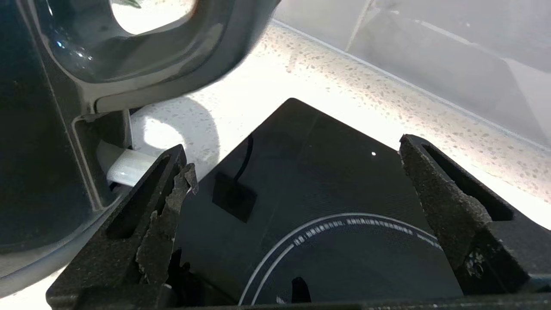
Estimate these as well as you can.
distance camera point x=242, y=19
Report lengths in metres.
about 0.067 metres
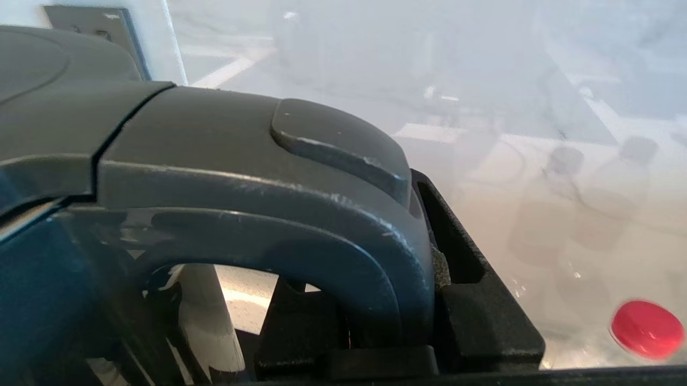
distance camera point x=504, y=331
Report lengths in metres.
about 0.068 metres
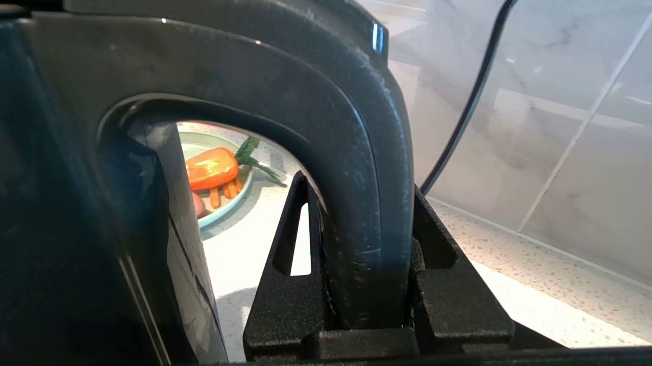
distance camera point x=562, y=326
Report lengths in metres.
about 0.310 metres
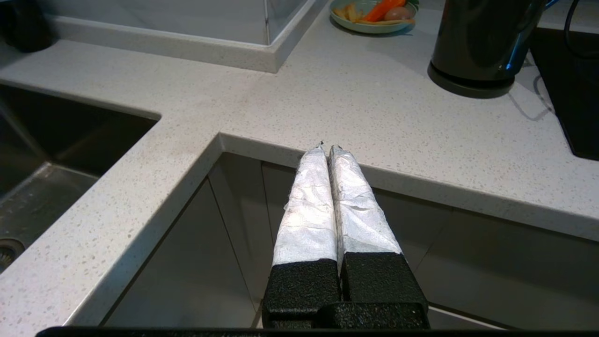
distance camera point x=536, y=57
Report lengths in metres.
about 0.576 metres
